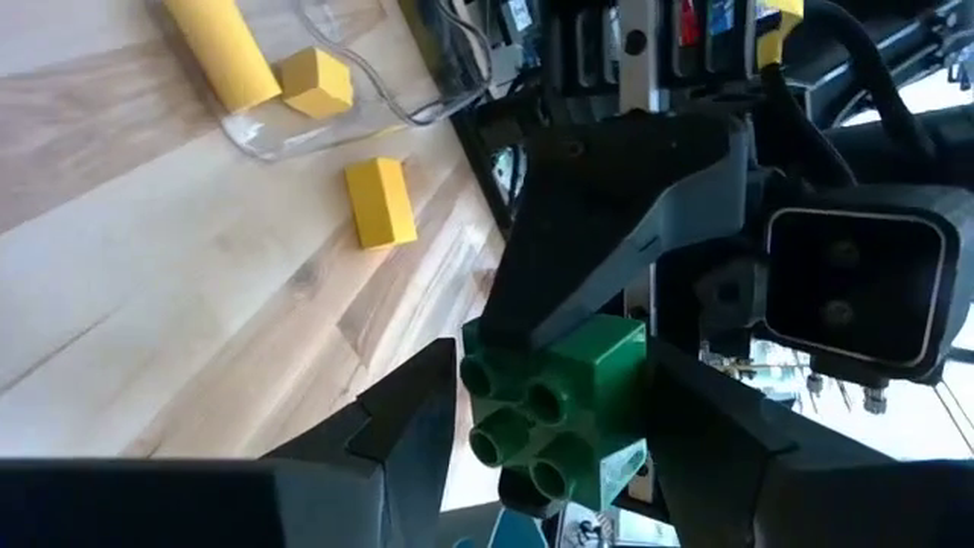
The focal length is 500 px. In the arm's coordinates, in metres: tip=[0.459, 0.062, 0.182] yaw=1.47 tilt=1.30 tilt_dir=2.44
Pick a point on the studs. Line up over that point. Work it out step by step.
Studs: at (484, 382)
Where the gripper would land: (64, 445)
Offset right in the picture ≈ -0.013 m (measured in the arm's xy plane; from this camera angle, the point appears right of the landing spot)
Offset up in the picture ≈ -0.008 m (measured in the arm's xy plane; from this camera angle, the point appears above the landing spot)
Picture right, in the arm's axes = (cos(yaw), sin(yaw)) = (cos(1.47), sin(1.47)) = (0.101, 0.995)
Picture up, in the arm's axes = (-sin(yaw), cos(yaw)) = (-0.995, 0.101)
Move = offset right × picture right + offset up × picture up = -0.013 × (0.101, 0.995) + (-0.008) × (-0.995, 0.101) = (0.007, -0.014) m
Target = tip + move = (0.459, 0.062) + (0.007, -0.014) = (0.466, 0.048) m
Length of the move = √(0.007² + (-0.014)²) = 0.016 m
Already lined up (within 0.02 m)? 0.016 < 0.02, so yes
